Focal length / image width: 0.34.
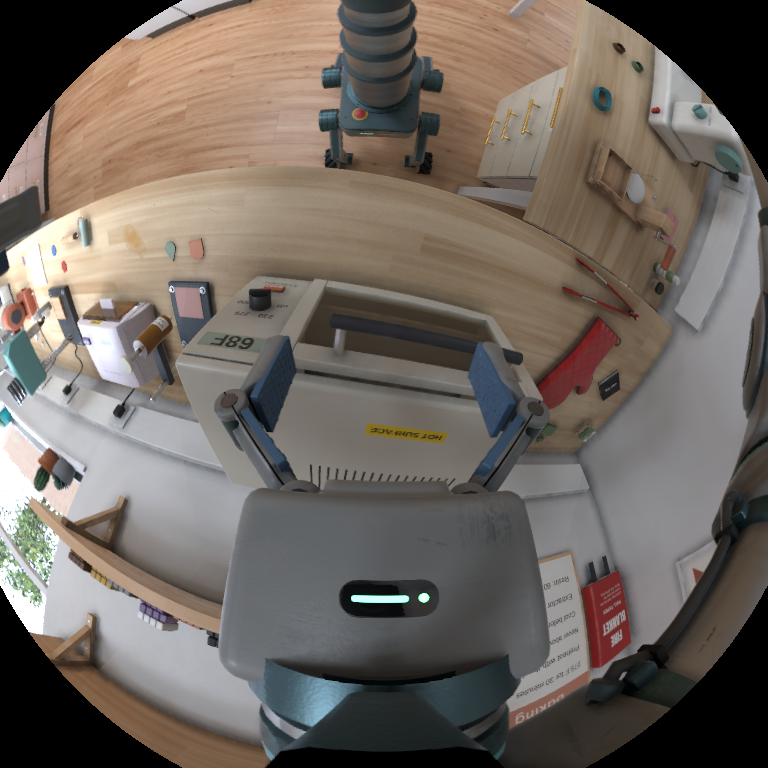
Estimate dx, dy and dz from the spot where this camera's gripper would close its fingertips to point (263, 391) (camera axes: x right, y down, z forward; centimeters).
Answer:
(-4.9, 1.8, -3.7)

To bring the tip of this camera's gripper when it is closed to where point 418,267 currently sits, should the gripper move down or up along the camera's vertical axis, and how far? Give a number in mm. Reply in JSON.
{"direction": "up", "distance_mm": 180}

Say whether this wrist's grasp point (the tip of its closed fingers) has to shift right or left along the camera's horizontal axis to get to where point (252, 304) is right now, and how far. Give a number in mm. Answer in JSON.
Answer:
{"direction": "left", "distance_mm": 168}

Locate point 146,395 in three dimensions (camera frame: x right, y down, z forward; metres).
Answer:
(-0.787, 0.038, 0.612)

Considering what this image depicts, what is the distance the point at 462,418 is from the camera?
260 mm

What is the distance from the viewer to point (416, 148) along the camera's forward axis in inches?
24.95

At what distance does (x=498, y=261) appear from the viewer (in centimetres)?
38.9

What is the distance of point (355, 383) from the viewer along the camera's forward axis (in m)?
0.244

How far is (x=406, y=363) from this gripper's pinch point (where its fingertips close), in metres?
0.126

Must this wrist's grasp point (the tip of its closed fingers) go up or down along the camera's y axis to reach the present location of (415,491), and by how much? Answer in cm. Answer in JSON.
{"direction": "down", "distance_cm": 4.2}

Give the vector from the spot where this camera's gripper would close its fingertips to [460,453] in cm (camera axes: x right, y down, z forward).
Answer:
(9.5, 10.1, 17.1)

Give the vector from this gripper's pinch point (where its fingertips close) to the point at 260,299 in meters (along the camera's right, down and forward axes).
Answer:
(-0.155, -0.091, 0.156)

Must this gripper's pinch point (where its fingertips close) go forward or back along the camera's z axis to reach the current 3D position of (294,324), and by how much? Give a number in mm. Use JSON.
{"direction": "forward", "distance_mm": 135}

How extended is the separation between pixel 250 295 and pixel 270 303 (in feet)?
0.097

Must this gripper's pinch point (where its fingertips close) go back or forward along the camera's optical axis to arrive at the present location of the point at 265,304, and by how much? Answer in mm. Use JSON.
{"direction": "forward", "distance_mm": 165}

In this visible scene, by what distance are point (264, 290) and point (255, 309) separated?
27 mm

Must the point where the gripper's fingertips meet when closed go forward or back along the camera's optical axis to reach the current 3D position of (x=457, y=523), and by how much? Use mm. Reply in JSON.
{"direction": "back", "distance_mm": 86}

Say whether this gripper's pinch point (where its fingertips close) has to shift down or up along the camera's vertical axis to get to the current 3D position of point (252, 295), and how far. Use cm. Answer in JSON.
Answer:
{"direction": "up", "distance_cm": 9.8}

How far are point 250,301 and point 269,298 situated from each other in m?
0.026

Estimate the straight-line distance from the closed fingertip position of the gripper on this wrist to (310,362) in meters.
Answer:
0.119
